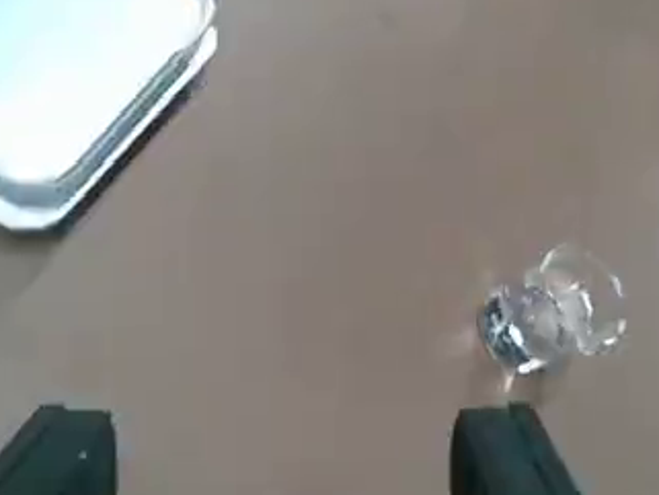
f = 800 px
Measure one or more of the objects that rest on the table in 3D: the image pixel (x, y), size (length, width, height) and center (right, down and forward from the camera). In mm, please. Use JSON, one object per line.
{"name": "clear drinking glass", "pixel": [569, 302], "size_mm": [109, 61, 43], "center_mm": [134, 30, 425]}

